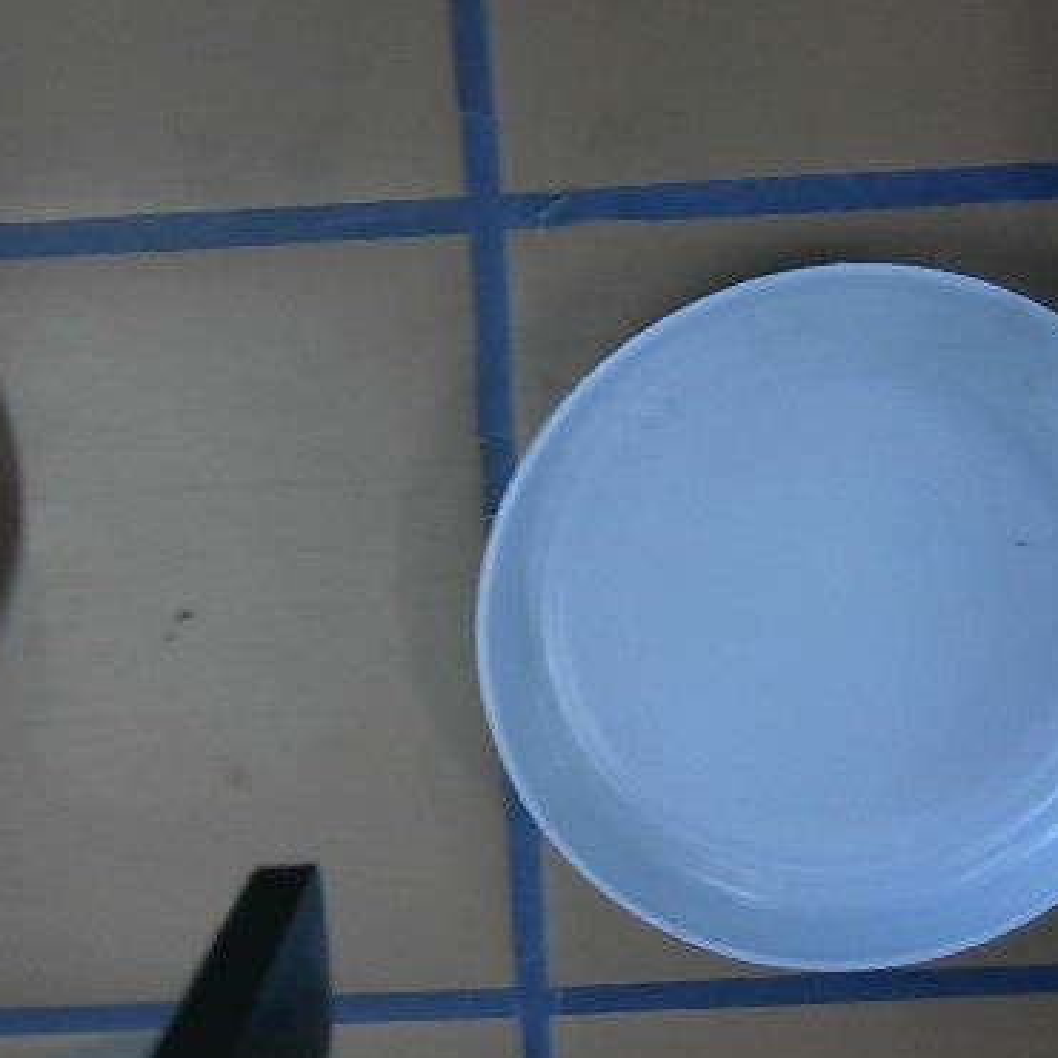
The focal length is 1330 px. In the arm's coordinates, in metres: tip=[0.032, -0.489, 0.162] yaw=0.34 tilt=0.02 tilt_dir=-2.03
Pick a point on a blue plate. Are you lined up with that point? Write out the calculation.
Blue plate: at (856, 593)
Going straight down, the gripper lands at: (681, 543)
Offset right in the picture: about 0.046 m
Offset up in the picture: about -0.015 m
Picture right, in the arm's axes = (cos(yaw), sin(yaw)) = (cos(0.34), sin(0.34)) = (0.943, 0.333)
Picture up, in the arm's axes = (-sin(yaw), cos(yaw)) = (-0.333, 0.943)
Move = offset right * picture right + offset up * picture up = 0.046 * (0.943, 0.333) + (-0.015) * (-0.333, 0.943) = (0.048, 0.001) m
Target = tip + move = (0.032, -0.489) + (0.048, 0.001) = (0.080, -0.488) m
Length of the move = sqrt(0.048^2 + 0.001^2) = 0.048 m
Lined up (within 0.02 m)? 0.048 >= 0.02, so no
